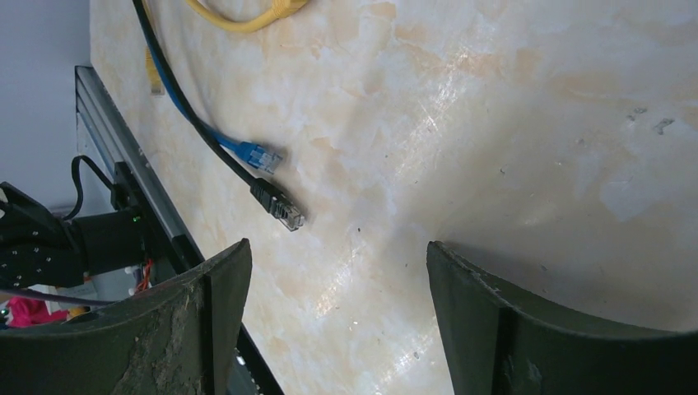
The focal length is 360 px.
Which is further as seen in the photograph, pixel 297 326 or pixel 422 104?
pixel 297 326

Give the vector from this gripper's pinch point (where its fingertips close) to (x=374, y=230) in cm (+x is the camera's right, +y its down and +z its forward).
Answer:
(1.6, -0.6, 2.4)

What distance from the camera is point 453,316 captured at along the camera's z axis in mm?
116

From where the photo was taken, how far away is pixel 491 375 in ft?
0.282

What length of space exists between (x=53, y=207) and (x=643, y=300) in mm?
823

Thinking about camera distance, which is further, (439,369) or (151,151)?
(151,151)

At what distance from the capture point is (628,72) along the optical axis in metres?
0.098

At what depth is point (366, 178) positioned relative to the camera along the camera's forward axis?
17.2 cm

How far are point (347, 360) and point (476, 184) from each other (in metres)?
0.130

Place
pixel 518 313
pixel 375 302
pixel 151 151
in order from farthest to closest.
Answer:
pixel 151 151 > pixel 375 302 > pixel 518 313

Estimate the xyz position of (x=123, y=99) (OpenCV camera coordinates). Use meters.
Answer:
(-0.260, -0.115, 0.405)

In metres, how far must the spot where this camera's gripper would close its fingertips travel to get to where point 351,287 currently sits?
0.050

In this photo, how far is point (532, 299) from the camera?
88mm

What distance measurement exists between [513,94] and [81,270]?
0.396 meters

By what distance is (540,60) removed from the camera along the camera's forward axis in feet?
0.370

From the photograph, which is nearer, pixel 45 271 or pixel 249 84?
pixel 249 84

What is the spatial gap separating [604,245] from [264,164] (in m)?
0.171

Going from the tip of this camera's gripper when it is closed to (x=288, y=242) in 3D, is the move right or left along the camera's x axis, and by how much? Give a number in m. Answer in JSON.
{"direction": "left", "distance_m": 0.034}

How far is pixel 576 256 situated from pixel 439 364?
0.259 ft

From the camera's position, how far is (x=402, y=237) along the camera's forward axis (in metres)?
0.163

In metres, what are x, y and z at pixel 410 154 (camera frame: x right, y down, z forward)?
(0.026, -0.019, 0.152)

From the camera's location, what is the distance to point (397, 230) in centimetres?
16.4

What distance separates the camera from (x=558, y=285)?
12.0 cm

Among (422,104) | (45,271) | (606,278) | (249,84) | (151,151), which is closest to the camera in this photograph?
(606,278)

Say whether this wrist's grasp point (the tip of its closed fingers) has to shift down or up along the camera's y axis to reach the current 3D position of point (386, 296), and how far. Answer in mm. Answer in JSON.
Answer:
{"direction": "down", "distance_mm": 27}

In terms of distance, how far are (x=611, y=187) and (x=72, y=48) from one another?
66.1 cm

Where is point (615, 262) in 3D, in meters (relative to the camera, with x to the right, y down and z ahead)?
(0.081, 0.019, 0.108)
